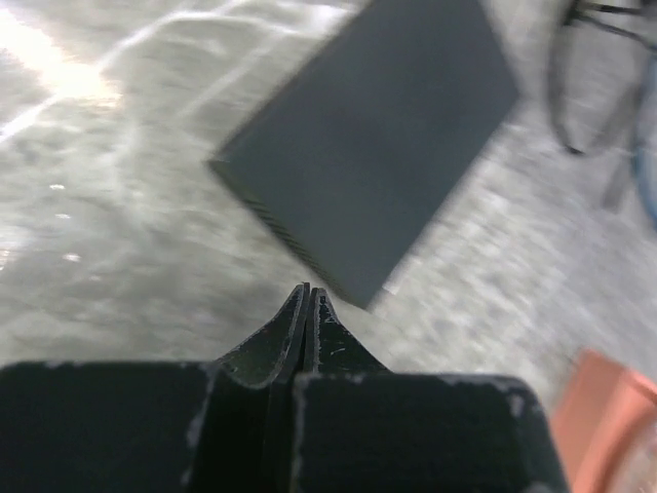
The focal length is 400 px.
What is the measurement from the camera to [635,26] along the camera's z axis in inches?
13.00

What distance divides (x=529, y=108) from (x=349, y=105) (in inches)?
6.68

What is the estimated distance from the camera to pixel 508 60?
220mm

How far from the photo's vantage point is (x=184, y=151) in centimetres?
16.3

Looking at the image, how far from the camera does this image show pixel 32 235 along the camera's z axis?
0.463 feet

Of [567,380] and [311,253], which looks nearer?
[311,253]

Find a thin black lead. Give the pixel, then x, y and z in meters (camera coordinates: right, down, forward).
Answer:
(563, 113), at (0.176, -0.101, 0.297)

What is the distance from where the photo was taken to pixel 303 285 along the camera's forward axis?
14.4 cm

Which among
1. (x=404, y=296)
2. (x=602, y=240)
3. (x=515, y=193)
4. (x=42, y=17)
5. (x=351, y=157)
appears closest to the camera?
(x=42, y=17)

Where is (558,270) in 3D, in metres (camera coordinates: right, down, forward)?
(0.192, 0.018, 0.330)

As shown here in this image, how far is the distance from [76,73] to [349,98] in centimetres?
10.3

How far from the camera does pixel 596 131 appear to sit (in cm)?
32.7

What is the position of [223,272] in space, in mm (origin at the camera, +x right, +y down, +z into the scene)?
(-47, 11, 180)

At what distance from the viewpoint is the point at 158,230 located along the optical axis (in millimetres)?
163

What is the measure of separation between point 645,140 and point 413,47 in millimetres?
322

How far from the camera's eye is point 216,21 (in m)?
0.161

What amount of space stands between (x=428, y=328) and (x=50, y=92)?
0.741 ft

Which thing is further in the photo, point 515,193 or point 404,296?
point 515,193
